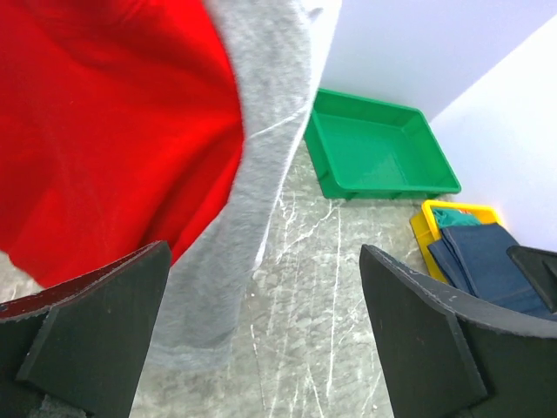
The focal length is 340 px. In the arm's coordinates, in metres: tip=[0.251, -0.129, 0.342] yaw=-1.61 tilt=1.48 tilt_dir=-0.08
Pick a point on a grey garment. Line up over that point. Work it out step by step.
Grey garment: at (265, 34)
Going straight down, the gripper lands at: (207, 304)
Offset right in the image: about -0.029 m (measured parallel to the ground, though from here the point appears right of the landing spot)
Offset up in the image: about 0.055 m
Image right, in the arm's axes = (cos(yaw), sin(yaw)) = (cos(-1.61), sin(-1.61)) = (-0.039, -0.999)
Image up, in the arm's axes = (-sin(yaw), cos(yaw)) = (0.999, -0.039)
Move = offset right * image right + offset up * image up = -0.029 * (-0.039, -0.999) + 0.055 * (0.999, -0.039) = (0.056, 0.027) m
Goal = tip + move = (0.251, -0.129) + (0.056, 0.027) = (0.307, -0.102) m
Distance to move = sqrt(0.056^2 + 0.027^2) = 0.062 m
Lined up before moving (within 0.02 m)? 0.062 >= 0.02, so no
